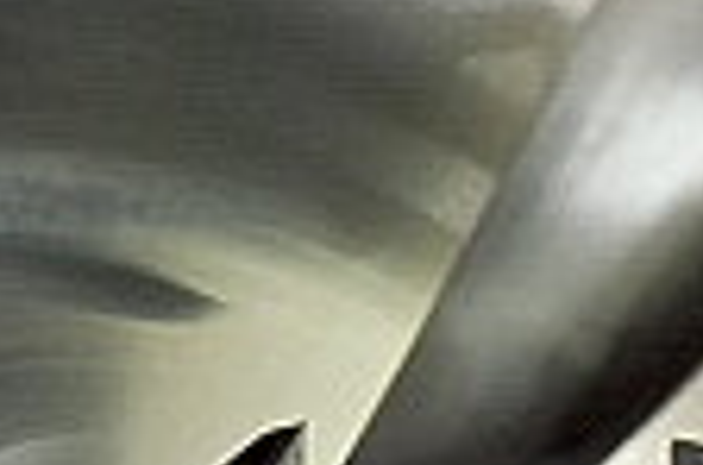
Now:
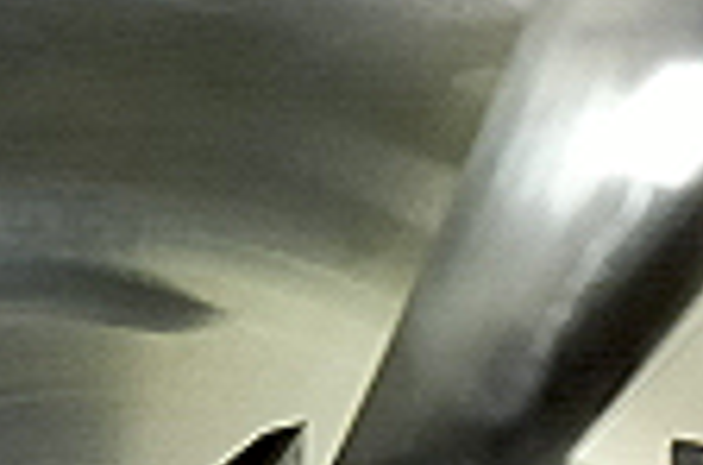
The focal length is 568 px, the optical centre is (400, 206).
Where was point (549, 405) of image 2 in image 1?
on the gripper
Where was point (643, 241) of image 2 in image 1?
moved
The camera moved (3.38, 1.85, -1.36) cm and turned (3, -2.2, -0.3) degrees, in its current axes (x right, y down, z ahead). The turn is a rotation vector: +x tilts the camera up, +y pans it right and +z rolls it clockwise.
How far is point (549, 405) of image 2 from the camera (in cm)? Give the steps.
In image 1: it moves with the camera, so can't triangulate
Estimated depth ~ 8.4 cm
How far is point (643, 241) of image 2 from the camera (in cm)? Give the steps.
In image 1: it moved, so can't triangulate
Estimated depth ~ 7.2 cm
